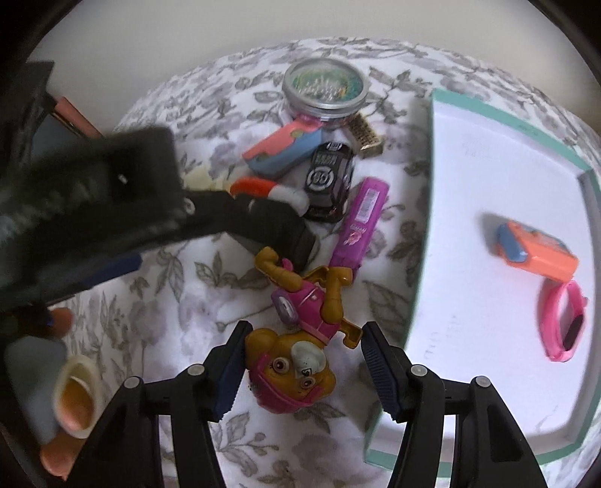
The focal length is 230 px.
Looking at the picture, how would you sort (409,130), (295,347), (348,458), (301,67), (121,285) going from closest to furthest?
(295,347) < (348,458) < (301,67) < (409,130) < (121,285)

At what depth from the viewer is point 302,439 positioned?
0.127m

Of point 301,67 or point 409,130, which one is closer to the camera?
point 301,67

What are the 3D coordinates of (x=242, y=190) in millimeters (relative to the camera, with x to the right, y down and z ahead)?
(-48, -57, 167)

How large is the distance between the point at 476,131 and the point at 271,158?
0.202 meters

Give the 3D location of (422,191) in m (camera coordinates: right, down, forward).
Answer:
(0.089, -0.056, 0.154)

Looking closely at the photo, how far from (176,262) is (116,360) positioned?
152 mm

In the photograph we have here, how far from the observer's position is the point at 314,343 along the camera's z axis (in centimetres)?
9.8

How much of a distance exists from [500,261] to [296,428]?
0.186 metres

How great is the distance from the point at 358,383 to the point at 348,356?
0.065ft

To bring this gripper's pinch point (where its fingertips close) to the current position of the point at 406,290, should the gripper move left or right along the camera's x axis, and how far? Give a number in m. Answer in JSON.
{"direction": "right", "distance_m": 0.065}

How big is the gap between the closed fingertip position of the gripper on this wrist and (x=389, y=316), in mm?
54

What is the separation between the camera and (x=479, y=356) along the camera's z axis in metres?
0.111

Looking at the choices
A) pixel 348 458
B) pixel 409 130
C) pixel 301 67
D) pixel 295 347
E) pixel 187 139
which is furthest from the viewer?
pixel 187 139

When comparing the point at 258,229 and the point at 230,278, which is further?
the point at 230,278

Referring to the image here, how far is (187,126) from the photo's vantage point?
0.266 metres

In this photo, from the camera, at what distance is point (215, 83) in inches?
11.67

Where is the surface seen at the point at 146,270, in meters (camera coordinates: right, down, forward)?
(-0.167, 0.006, 0.203)

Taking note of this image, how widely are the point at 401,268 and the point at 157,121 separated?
0.484m

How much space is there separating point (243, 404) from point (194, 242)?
5.69 inches

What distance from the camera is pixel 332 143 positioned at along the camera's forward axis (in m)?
0.169

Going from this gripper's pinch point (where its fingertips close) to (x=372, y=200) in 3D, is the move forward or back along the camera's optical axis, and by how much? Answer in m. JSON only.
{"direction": "forward", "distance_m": 0.022}

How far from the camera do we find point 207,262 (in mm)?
184

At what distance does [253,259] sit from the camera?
0.173m

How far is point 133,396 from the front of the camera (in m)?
0.051

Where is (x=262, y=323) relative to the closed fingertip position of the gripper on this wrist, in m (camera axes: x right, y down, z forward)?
(-0.031, 0.005, 0.028)

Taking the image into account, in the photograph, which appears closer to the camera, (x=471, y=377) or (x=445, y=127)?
(x=471, y=377)
